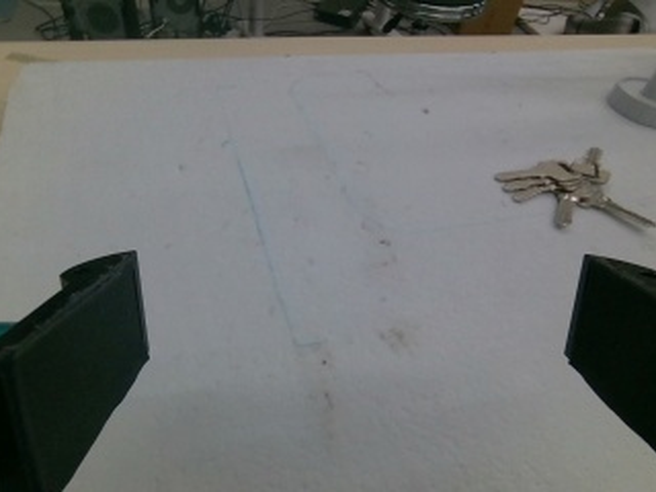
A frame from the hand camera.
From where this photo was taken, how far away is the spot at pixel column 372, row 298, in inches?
roughly 8.1 in

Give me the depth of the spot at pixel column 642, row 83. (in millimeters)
roughly 379 mm

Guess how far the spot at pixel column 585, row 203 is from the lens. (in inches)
roughly 10.8 in

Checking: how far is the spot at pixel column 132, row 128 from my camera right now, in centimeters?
roughly 26.7 cm

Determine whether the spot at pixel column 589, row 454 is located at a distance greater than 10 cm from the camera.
yes

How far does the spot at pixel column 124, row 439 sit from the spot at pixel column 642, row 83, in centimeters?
roughly 45.3 cm

